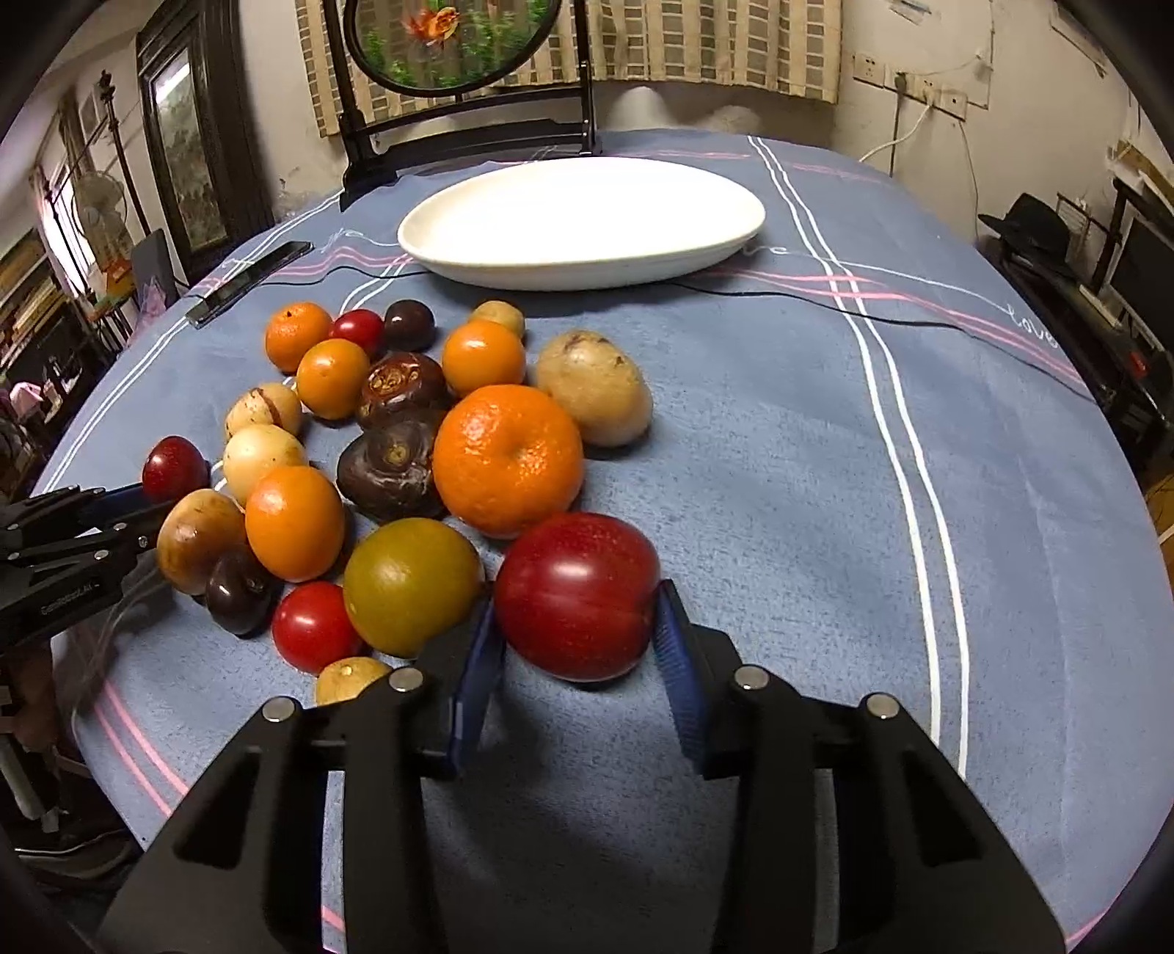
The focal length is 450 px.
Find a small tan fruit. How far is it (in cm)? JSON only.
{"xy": [580, 369], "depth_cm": 13.7}
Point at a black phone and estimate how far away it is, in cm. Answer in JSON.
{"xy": [246, 279], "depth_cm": 34.6}
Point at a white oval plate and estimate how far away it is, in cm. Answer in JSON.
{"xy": [580, 223], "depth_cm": 29.7}
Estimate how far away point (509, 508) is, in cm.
12.1
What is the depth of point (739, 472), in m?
0.15
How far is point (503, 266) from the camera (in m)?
0.20
